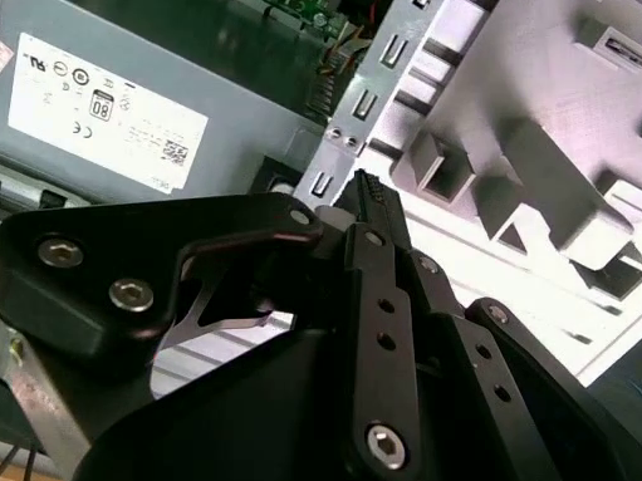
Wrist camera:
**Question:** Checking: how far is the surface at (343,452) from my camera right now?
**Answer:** 64 mm

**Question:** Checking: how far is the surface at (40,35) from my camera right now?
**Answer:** 194 mm

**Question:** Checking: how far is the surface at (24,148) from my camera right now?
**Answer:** 219 mm

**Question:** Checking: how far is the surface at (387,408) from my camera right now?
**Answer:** 72 mm

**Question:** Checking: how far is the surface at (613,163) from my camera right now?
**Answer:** 360 mm

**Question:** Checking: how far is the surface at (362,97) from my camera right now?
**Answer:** 184 mm

